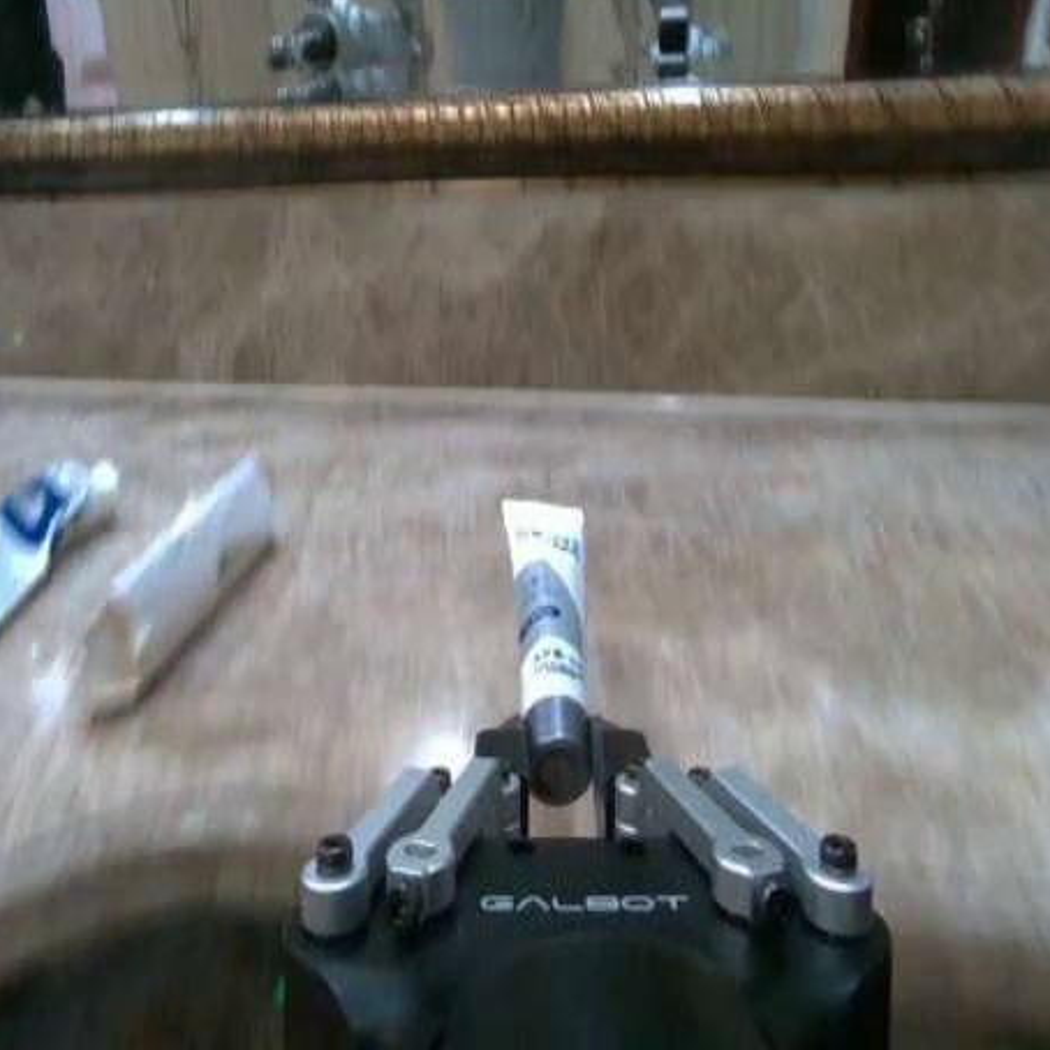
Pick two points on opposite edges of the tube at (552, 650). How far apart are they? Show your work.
Actual span ≈ 1.9 cm
Edge pixels: (521, 653), (583, 648)
Span in the image = √((583 - 521)² + (653 - 648)²) = 62 px
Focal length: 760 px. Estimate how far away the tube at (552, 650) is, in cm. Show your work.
Distance = focal length × actual span / span in the image = 760 × 1.9 / 62 = 23.3 cm
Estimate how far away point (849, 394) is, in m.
0.58
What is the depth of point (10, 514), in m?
0.45
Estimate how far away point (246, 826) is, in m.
0.32
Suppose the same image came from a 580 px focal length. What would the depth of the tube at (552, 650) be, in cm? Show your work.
Distance = focal length × actual span / span in the image = 580 × 1.9 / 62 = 17.8 cm
